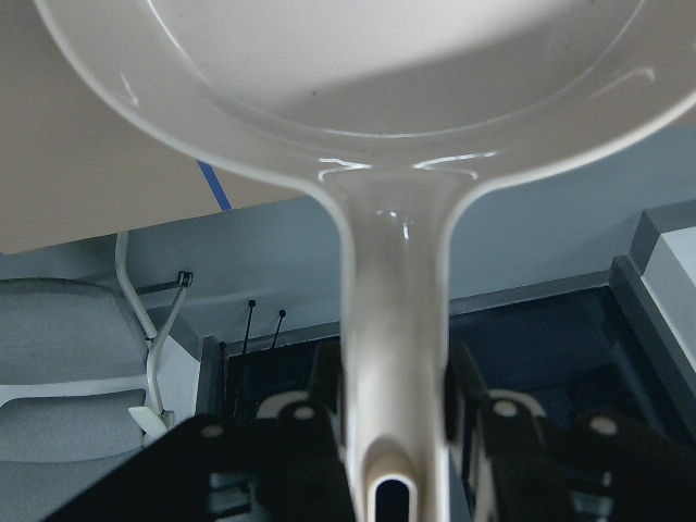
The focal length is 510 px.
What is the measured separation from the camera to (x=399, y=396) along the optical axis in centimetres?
14.2

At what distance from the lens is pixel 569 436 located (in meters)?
0.105

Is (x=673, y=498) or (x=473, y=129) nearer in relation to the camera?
(x=673, y=498)

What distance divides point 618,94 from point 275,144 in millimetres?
114

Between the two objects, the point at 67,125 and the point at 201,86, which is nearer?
the point at 201,86

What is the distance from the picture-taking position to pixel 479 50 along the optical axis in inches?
7.35

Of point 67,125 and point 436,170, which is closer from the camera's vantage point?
point 436,170

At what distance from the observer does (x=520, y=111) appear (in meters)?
0.188

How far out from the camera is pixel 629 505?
0.094 metres

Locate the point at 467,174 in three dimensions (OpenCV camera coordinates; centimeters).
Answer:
(3.2, -2.5, 14.9)

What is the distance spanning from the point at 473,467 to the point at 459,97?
0.427 ft

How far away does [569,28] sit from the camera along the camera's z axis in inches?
7.19

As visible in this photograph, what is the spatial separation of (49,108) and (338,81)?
1.004 ft

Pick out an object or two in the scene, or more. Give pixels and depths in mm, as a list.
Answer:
- cream dustpan [390,315]: 143 mm

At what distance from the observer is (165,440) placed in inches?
3.91

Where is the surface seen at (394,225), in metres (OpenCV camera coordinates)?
(0.011, -0.009, 0.146)

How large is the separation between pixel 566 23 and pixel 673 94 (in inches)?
2.25

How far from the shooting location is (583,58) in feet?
0.602
